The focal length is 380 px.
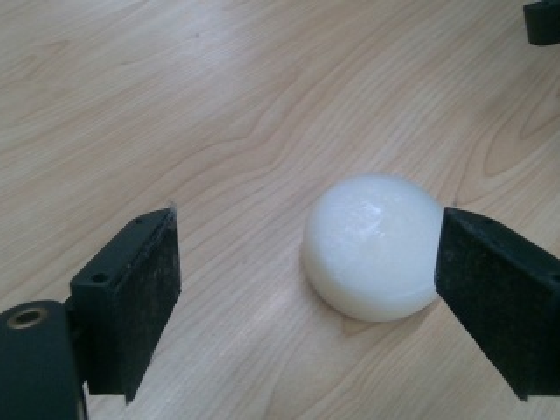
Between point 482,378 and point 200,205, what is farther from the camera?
point 200,205

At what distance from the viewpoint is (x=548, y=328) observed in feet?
0.22

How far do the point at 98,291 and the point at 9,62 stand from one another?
0.28 metres

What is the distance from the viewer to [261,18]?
0.29m

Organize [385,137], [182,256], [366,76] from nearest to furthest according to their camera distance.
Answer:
[182,256] → [385,137] → [366,76]

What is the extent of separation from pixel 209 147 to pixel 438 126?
0.463 feet

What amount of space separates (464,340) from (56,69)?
0.30 m

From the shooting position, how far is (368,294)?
154 millimetres

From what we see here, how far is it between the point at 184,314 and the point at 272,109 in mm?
136

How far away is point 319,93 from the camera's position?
0.25 metres

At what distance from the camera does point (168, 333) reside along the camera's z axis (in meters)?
0.17

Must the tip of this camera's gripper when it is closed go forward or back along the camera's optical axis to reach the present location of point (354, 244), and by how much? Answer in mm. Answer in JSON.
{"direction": "forward", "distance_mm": 44}

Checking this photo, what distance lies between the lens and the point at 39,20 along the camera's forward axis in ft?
0.93

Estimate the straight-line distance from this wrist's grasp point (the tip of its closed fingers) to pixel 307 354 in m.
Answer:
0.08

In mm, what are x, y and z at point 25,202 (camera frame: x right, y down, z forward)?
(-143, -4, 208)

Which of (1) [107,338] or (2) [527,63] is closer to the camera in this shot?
(1) [107,338]

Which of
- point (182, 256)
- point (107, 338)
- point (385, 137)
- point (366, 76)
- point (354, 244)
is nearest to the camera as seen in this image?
point (107, 338)

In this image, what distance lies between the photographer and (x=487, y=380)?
0.17 metres

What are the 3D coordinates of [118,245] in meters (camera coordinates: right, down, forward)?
(-0.033, 0.007, 0.077)

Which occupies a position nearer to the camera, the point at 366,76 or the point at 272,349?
the point at 272,349

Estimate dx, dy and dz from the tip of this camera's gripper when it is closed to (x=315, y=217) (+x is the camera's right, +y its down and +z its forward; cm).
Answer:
(1.0, -0.4, 5.5)

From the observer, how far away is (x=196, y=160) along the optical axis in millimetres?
223

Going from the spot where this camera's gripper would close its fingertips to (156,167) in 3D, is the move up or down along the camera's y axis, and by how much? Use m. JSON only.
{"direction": "up", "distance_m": 0.033}

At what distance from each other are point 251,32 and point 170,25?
61 millimetres

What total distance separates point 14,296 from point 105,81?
0.489ft

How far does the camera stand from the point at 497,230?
86mm

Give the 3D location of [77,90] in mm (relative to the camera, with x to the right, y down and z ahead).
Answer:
(-135, -80, 249)
